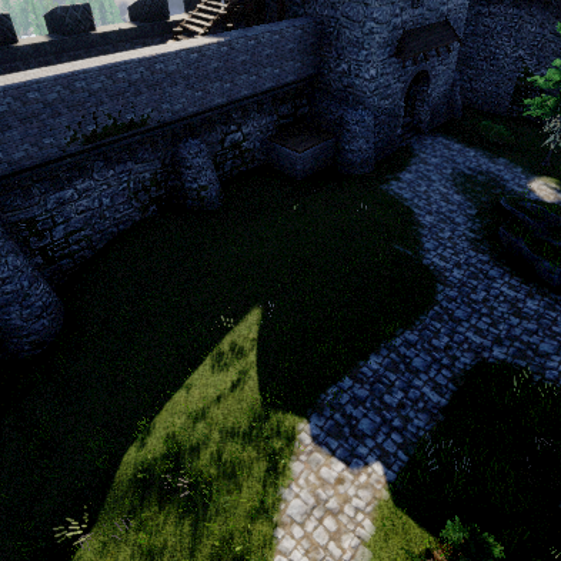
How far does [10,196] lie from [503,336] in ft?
55.4

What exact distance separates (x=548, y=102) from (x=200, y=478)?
22.6 m

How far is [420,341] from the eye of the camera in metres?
14.6

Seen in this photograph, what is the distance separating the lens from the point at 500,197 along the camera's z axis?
21.5 m

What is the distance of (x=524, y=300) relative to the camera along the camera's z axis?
50.9 feet

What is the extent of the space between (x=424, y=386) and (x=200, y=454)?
654cm

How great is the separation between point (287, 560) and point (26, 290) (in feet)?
39.3

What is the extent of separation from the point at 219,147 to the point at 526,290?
14.5 metres

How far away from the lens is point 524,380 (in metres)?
12.9

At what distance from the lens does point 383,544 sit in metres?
10.4

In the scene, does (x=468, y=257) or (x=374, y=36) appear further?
(x=374, y=36)

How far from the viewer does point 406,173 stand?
909 inches

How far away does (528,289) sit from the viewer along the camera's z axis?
16.0 m

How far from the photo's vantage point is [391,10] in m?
19.9

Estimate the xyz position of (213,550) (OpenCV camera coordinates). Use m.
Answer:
(-1.47, 6.18, 11.30)

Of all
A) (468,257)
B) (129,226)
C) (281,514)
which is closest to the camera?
(281,514)

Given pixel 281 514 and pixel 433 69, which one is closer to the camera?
pixel 281 514

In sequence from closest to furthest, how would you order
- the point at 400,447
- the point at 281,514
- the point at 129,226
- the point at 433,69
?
the point at 281,514
the point at 400,447
the point at 129,226
the point at 433,69

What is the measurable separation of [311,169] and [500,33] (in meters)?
17.5

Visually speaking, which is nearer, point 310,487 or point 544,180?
point 310,487

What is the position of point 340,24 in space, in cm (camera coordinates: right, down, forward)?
(293, -1227, 2076)

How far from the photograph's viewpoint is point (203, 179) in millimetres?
20067

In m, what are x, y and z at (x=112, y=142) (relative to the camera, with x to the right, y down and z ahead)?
(-6.08, -5.13, 16.94)
